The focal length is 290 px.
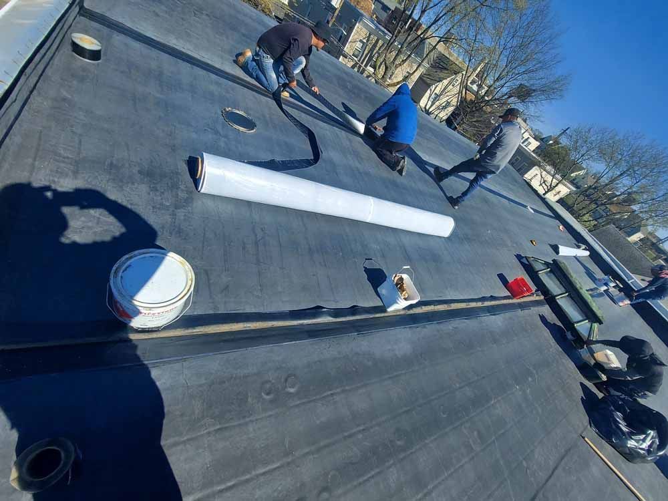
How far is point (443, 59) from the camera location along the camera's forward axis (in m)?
28.2

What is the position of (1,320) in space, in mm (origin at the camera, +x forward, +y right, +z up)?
(1462, -1679, -355)

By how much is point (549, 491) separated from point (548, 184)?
3862cm

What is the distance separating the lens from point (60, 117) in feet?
7.61

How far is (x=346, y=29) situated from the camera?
24625 mm

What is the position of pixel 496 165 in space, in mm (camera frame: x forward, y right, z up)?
(5652, 3171, 1647)

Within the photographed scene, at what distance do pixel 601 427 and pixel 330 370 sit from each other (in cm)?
422

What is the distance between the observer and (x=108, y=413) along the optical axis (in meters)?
1.49

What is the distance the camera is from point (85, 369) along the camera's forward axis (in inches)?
60.4

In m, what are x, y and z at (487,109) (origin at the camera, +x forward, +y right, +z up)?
(25.47, 13.47, 12.35)

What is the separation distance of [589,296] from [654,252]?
174 ft

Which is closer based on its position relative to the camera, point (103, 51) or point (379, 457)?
point (379, 457)

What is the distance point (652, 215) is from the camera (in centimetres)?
2616

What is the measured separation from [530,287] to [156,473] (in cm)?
572

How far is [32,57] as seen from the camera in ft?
7.48

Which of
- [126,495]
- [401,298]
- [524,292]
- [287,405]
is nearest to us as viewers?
[126,495]

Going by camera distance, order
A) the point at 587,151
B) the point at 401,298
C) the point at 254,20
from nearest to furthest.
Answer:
the point at 401,298
the point at 254,20
the point at 587,151

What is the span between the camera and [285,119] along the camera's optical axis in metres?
4.30

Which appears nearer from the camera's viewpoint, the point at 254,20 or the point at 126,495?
the point at 126,495

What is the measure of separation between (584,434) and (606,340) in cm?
246

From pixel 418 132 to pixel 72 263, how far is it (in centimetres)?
826

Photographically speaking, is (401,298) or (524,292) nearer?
(401,298)

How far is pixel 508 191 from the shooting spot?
9.52 metres
